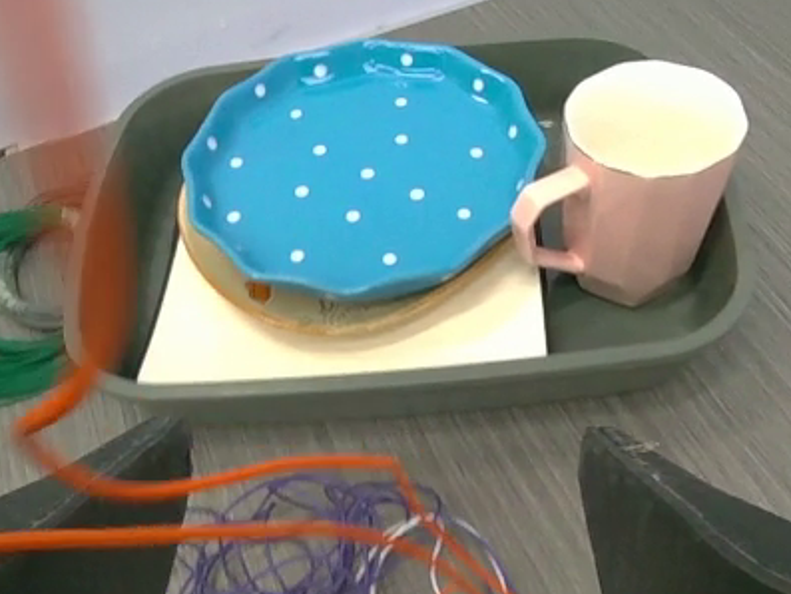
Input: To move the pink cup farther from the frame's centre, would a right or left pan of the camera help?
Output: left
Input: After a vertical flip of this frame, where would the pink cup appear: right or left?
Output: right
